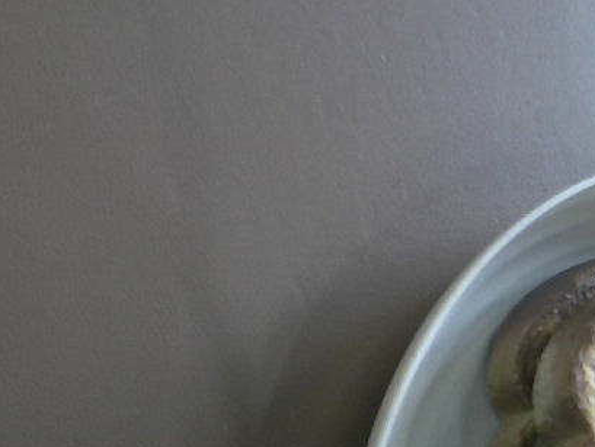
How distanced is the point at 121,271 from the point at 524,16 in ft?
0.425

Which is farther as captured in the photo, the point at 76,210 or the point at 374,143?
the point at 374,143

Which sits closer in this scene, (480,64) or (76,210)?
(76,210)

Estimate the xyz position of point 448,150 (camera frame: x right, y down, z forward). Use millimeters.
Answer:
(39, -19, 178)

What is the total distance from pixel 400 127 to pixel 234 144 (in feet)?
0.144

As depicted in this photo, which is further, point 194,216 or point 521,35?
point 521,35

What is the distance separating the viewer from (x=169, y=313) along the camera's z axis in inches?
5.90

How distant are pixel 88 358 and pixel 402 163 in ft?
0.292

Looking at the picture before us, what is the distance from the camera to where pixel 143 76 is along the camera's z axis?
15.6 cm

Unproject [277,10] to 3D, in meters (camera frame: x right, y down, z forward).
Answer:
(-0.005, -0.052, 0.169)

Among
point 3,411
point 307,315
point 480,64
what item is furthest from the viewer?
point 480,64

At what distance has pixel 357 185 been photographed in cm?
16.8

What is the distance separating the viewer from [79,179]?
0.487 ft

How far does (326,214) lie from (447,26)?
2.46 inches

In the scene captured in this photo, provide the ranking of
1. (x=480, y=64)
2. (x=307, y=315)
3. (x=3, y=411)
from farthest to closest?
(x=480, y=64) → (x=307, y=315) → (x=3, y=411)

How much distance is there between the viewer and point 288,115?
0.166 metres

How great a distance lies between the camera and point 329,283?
16.2cm

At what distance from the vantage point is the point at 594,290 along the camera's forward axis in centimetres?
16.2

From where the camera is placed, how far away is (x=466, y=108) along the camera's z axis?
0.182 m

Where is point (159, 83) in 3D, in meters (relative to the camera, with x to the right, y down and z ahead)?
(-0.031, -0.032, 0.157)

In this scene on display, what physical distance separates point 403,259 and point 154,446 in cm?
7.4

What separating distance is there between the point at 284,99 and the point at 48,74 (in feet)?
0.175

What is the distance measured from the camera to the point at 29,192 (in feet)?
0.475
